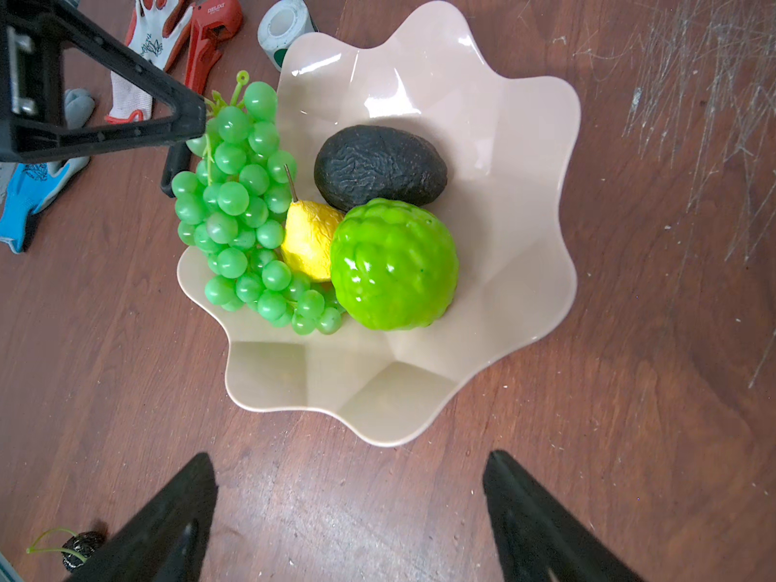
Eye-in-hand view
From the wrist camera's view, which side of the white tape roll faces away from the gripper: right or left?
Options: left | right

left

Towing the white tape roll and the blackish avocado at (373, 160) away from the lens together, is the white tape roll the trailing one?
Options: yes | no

no

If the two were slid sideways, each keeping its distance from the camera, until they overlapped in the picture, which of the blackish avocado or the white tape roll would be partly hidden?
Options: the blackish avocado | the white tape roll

the white tape roll

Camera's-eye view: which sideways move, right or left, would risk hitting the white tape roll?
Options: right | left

left

